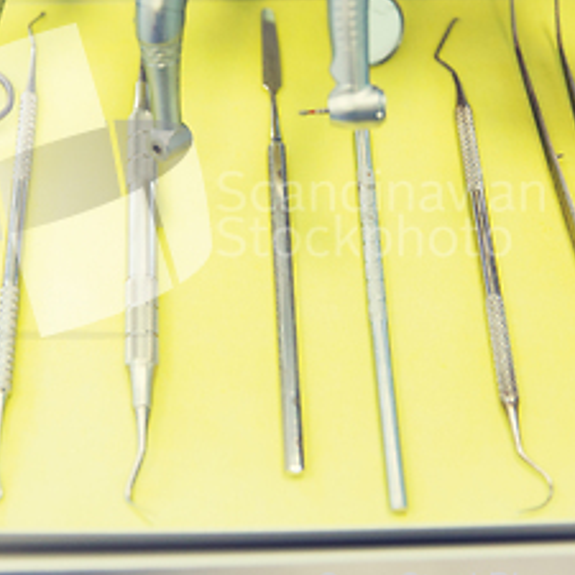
I'd like to know which is nearer the camera: point (x=461, y=37) or the metal instrument handle at (x=284, y=307).
Options: point (x=461, y=37) | the metal instrument handle at (x=284, y=307)
the metal instrument handle at (x=284, y=307)
depth from camera for point (x=305, y=149)
Options: 33.6 centimeters | 48.6 centimeters
33.6 centimeters
Estimate depth: the dental explorer probe at (x=14, y=261).
Options: 68.5 centimeters | 45.8 centimeters | 20.5 centimeters | 30.6 centimeters
30.6 centimeters
Less than 20 centimeters between the lens and point (x=415, y=338)?
Options: No | Yes
No
What depth would a depth sensor at the camera report for point (x=466, y=190)?
Options: 114.9 centimeters | 32.5 centimeters | 17.3 centimeters | 61.1 centimeters
32.5 centimeters
Say how far the dental explorer probe at (x=14, y=261) is from the metal instrument handle at (x=284, y=307).
Options: 4.0 centimeters | 2.0 centimeters | 8.0 centimeters | 16.0 centimeters
8.0 centimeters
